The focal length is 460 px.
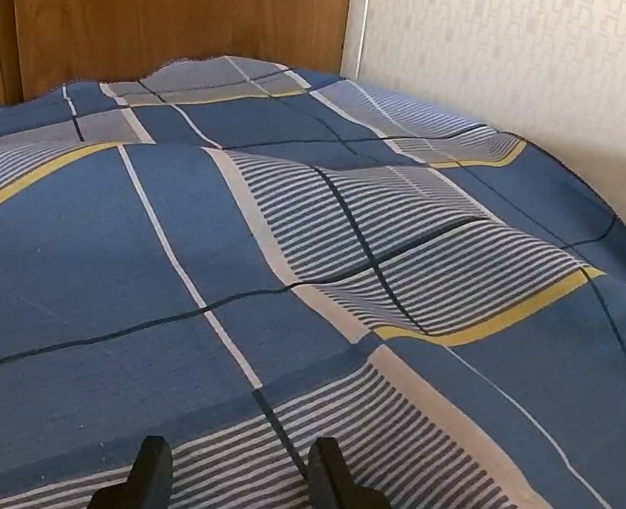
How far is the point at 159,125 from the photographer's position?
1.037ft

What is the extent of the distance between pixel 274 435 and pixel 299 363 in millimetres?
29

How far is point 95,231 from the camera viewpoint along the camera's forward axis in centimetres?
18.9

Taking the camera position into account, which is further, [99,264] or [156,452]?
[99,264]

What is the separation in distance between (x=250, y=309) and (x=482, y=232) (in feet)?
0.358

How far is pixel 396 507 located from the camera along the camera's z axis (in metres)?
0.107

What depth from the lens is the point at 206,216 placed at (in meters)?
0.199

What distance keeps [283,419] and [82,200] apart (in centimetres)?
13.9

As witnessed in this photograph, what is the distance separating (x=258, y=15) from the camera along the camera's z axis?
469 millimetres

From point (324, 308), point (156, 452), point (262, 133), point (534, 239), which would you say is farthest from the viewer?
point (262, 133)

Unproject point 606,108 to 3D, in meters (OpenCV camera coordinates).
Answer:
(0.250, -0.131, 0.316)

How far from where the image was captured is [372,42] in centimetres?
52.2

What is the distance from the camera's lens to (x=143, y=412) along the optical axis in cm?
12.5

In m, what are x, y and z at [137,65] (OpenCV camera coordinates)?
(-0.171, -0.202, 0.422)

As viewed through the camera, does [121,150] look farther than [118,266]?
Yes

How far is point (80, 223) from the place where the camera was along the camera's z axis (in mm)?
189

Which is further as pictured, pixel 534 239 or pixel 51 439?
pixel 534 239

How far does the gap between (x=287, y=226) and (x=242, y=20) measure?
368mm

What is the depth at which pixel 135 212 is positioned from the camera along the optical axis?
195 millimetres

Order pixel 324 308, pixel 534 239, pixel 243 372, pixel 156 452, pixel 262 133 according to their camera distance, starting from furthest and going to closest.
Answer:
pixel 262 133 > pixel 534 239 > pixel 324 308 > pixel 243 372 > pixel 156 452

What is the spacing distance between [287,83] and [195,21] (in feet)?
0.414

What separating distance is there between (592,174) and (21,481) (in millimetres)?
432

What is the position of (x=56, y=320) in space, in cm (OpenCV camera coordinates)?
(-9.4, 2.2, 14.9)
